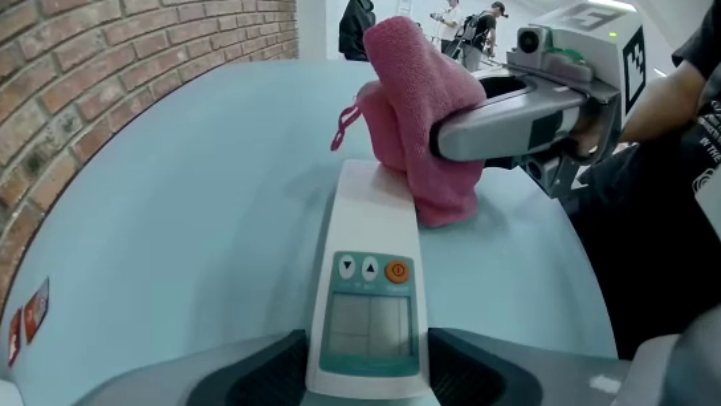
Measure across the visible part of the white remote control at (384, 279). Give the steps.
Physical size ≈ 5.5 cm
Edges: (318, 279), (422, 279)
Size in pixels = 422 − 318 = 104 px
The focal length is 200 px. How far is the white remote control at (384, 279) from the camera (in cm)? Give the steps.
Distance = focal length × physical size ÷ size in pixels = 200 × 5.5 ÷ 104 = 10.6 cm
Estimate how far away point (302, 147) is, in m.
0.194
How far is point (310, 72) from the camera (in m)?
0.376
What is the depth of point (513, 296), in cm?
12.3
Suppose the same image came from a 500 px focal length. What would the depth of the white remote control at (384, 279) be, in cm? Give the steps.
Distance = focal length × physical size ÷ size in pixels = 500 × 5.5 ÷ 104 = 26.4 cm
